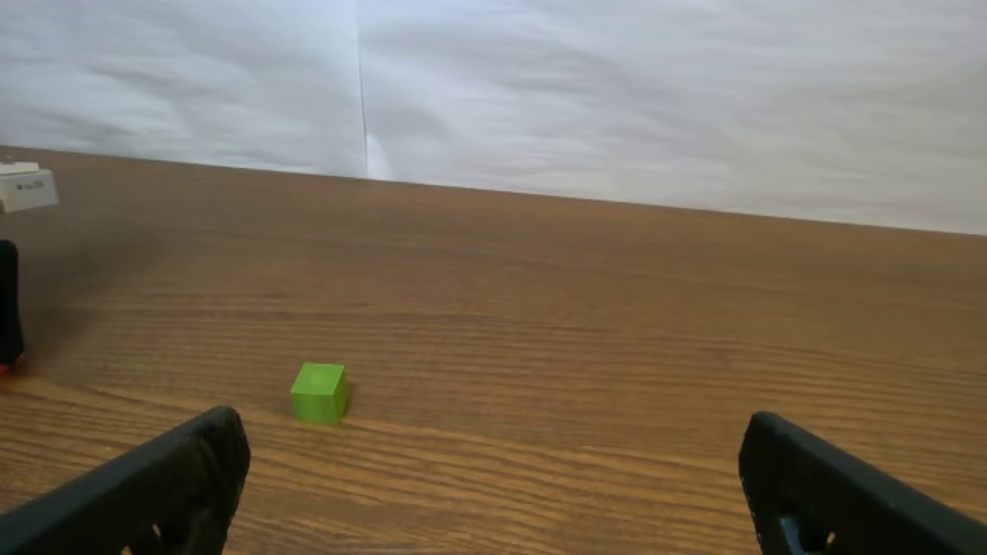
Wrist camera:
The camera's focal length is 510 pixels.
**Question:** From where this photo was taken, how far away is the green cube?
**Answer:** 30.7 cm

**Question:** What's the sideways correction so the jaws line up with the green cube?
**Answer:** 10.7 cm left

